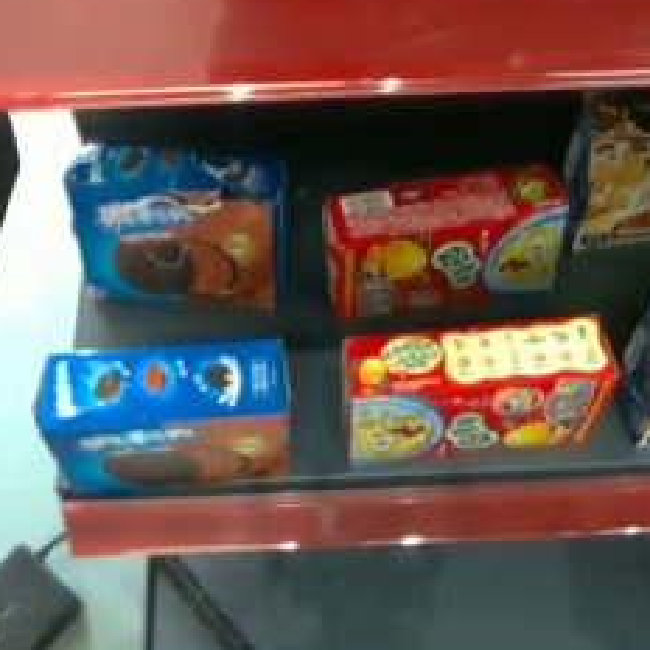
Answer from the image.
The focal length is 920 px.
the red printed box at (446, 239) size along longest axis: 15 centimetres.
